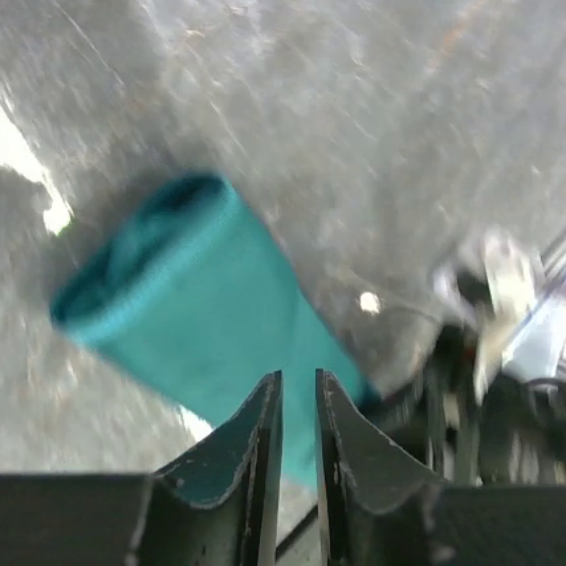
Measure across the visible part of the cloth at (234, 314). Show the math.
Physical size ≈ 8.4 cm
Edge pixels: (178, 402), (278, 246)
Size in pixels = √((278 − 178)² + (402 − 246)²) = 185 px
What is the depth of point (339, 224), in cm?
28.3
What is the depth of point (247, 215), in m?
0.217
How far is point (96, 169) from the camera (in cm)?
17.7
